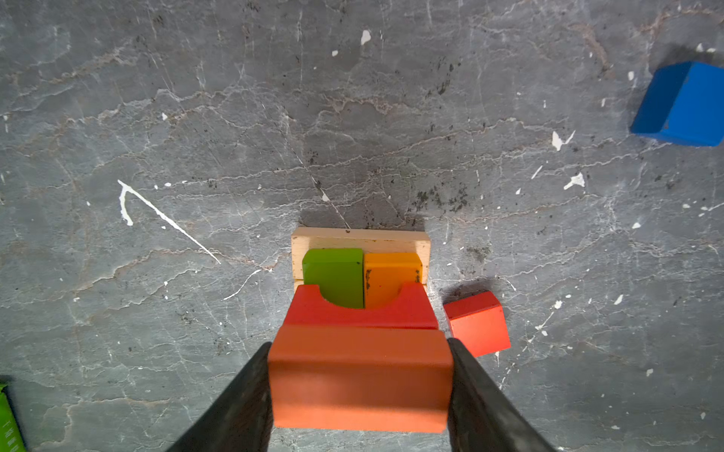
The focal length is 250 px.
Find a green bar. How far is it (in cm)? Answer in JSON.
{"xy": [330, 267], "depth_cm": 12.2}
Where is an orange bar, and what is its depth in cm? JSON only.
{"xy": [350, 377], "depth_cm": 8.1}
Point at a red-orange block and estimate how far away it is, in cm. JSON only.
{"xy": [476, 317], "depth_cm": 14.5}
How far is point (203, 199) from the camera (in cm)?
14.5
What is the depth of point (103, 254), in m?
0.16
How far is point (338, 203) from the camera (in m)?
0.14
